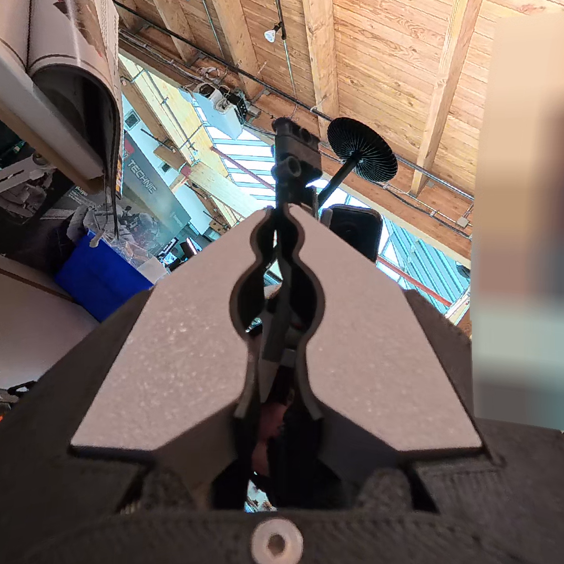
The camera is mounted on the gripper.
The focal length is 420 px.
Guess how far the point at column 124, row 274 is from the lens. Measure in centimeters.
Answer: 69.6 cm
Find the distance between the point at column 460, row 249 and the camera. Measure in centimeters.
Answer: 452.4 cm
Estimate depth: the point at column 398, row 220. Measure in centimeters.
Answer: 476.5 cm
